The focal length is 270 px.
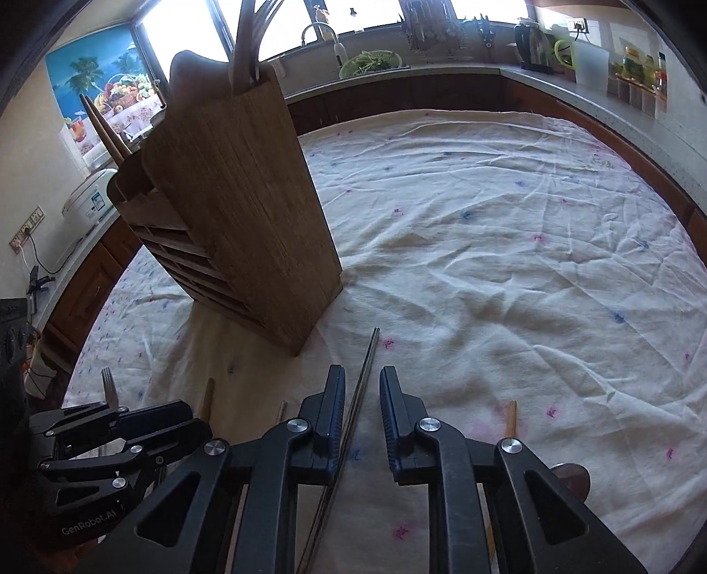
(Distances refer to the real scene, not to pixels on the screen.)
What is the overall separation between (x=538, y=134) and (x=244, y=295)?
0.410 metres

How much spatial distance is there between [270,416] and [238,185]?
0.390 feet

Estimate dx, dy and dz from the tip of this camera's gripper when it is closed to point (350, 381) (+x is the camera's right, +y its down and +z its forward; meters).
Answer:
(-0.006, 0.005, 0.011)

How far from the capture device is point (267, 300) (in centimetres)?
12.9

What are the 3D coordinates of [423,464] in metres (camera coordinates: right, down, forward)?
(0.019, 0.047, 0.067)

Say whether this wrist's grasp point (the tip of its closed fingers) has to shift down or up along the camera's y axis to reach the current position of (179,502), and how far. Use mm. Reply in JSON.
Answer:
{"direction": "down", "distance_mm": 17}

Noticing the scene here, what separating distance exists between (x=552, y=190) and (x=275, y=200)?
0.241 m

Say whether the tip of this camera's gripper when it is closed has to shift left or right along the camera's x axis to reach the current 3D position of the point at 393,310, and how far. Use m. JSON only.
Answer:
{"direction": "right", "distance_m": 0.020}

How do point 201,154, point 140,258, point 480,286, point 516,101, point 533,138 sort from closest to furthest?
point 201,154 → point 480,286 → point 533,138 → point 140,258 → point 516,101

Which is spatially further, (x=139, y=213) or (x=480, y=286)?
(x=480, y=286)

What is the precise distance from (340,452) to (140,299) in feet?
1.015

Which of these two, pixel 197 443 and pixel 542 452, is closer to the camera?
pixel 542 452

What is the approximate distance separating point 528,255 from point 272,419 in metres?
0.191

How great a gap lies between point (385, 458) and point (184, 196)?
138 mm

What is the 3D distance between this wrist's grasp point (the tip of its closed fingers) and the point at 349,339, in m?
0.032

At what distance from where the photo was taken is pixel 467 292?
155mm

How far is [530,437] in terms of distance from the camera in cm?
9.6

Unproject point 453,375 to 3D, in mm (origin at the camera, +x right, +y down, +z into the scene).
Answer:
(47, 36, 128)

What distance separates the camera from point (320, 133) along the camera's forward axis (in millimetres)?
368

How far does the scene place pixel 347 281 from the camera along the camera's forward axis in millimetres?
186

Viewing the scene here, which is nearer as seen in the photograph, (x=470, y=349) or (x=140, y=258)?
(x=470, y=349)

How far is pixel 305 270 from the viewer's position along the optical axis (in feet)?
0.481

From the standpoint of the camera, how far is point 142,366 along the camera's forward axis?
0.188 m

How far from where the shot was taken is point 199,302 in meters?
0.217

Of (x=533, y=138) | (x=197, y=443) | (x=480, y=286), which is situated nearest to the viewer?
(x=197, y=443)

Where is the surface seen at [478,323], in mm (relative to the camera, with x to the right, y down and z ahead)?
(66, 12, 141)

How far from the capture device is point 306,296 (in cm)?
15.4
